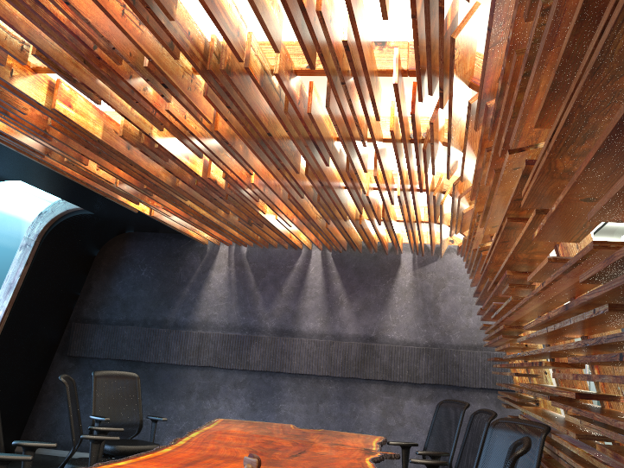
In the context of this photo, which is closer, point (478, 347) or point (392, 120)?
point (392, 120)

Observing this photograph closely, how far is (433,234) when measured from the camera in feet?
29.3

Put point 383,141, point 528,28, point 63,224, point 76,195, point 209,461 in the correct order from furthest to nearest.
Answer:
1. point 63,224
2. point 76,195
3. point 383,141
4. point 209,461
5. point 528,28

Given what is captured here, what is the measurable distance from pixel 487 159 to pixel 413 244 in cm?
567

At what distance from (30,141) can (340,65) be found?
3.12 meters

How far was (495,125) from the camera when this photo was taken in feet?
12.6

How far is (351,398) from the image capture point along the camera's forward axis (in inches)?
401

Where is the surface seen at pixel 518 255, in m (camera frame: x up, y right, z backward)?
(-0.12, 1.18, -4.38)

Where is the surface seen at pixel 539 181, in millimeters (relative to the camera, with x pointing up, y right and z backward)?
(208, 904, -3006)

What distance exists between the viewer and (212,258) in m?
10.8

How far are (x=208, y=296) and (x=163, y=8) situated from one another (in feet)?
25.5

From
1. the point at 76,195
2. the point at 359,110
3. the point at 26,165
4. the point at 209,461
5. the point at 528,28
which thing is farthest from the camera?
the point at 76,195

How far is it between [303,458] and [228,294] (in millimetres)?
5273

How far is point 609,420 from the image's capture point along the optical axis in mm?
2798

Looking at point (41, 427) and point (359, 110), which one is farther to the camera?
point (41, 427)

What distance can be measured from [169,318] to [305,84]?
226 inches

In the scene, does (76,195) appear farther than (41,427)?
No

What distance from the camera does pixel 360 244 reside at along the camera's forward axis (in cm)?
1022

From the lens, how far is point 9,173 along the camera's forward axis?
7.51 metres

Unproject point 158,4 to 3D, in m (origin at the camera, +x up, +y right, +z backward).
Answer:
(0.99, -0.66, -3.18)

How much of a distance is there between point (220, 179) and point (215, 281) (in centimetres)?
413

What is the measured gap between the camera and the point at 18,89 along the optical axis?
449cm

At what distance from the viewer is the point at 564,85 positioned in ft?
7.51
